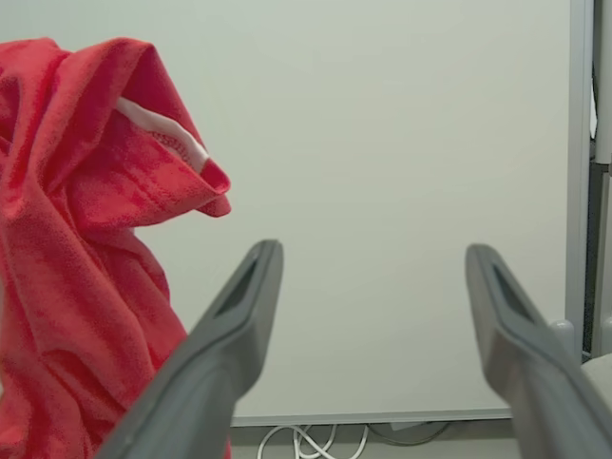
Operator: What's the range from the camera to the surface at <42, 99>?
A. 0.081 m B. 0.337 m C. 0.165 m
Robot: C
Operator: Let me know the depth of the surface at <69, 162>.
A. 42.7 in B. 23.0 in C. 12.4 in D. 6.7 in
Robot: D
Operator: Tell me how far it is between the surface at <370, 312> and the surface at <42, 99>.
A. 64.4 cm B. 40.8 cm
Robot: A
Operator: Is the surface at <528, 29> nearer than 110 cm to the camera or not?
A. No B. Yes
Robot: B
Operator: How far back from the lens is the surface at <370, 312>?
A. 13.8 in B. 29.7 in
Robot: B
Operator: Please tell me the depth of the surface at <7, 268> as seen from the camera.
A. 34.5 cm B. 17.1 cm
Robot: B
